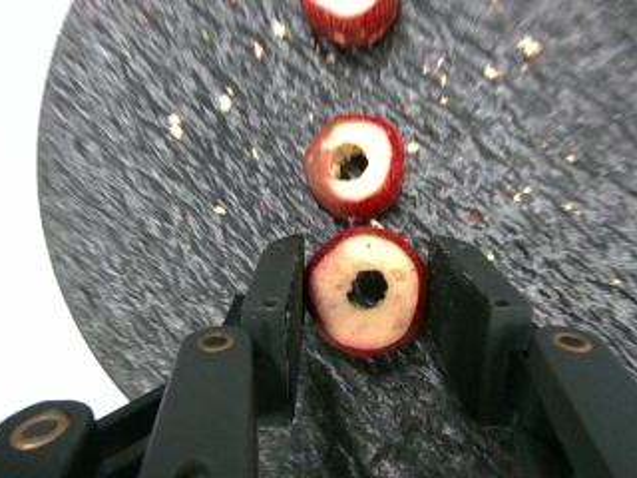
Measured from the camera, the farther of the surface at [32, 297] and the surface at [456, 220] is the surface at [32, 297].
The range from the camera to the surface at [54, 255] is 5.4 inches.
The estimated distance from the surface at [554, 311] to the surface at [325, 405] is 2.7 inches.
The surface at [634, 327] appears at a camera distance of 4.2 inches.
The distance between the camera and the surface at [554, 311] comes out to 4.5 inches.
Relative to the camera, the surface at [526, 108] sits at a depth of 4.8 inches.
